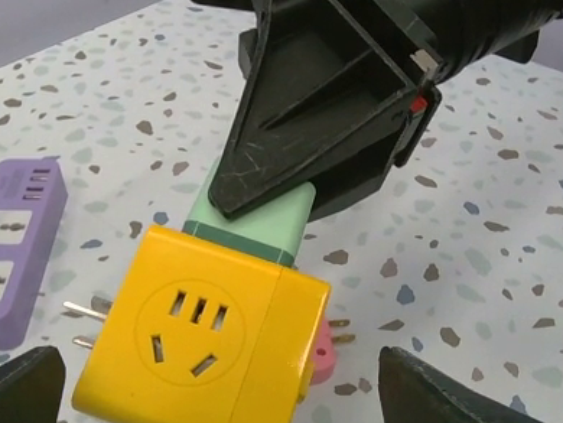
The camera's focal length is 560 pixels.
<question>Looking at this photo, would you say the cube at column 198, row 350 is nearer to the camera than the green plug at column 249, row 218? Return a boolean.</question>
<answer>true</answer>
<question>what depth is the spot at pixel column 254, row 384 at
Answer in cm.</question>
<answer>~14.7 centimetres</answer>
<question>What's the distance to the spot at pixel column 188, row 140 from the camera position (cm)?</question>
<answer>~51.7 centimetres</answer>
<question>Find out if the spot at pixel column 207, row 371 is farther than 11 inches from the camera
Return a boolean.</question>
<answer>false</answer>
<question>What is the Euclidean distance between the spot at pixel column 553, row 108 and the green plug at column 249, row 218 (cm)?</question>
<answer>~51.4 centimetres</answer>
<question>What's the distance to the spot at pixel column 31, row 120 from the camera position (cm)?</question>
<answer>~52.3 centimetres</answer>
